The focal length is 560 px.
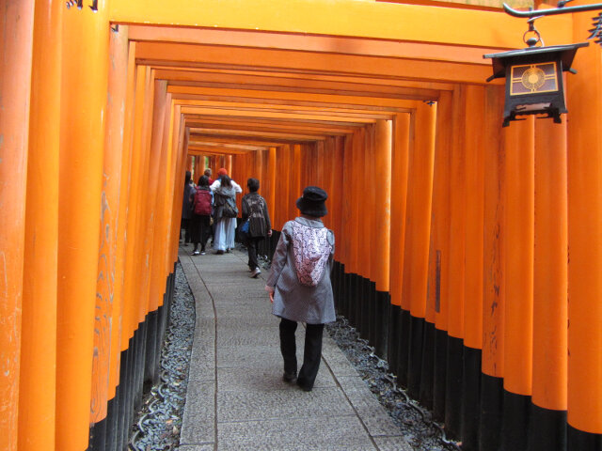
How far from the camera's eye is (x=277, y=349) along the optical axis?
6.11 meters

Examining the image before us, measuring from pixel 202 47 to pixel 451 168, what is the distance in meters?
2.06

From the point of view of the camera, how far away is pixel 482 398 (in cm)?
372

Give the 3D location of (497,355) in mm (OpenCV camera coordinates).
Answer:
(1263, 839, 3574)

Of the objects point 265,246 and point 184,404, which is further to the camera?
point 265,246

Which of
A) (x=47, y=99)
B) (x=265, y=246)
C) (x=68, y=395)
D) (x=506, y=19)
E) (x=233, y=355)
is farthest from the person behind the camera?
(x=265, y=246)

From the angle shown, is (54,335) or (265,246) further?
(265,246)

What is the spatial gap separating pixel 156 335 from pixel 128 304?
6.04ft

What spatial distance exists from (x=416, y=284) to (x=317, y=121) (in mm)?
2337

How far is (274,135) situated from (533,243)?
557 cm

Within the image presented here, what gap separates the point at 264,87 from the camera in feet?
14.4

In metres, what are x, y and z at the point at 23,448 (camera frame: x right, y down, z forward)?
(-0.95, 0.76, 1.90)

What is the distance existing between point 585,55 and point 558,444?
2091mm

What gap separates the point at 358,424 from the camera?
4.30 meters

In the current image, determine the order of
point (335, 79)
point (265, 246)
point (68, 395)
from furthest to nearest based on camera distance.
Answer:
point (265, 246)
point (335, 79)
point (68, 395)

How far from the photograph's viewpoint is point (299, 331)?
7.07 metres

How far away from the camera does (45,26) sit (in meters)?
1.92

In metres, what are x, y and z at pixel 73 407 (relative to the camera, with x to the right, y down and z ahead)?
(-0.97, 0.77, 2.36)

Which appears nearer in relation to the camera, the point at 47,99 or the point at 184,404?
the point at 47,99

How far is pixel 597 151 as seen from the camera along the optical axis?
281 centimetres

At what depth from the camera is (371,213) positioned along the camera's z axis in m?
6.55

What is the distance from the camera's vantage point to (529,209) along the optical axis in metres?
3.36

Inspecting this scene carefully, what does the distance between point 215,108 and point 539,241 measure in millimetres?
4007
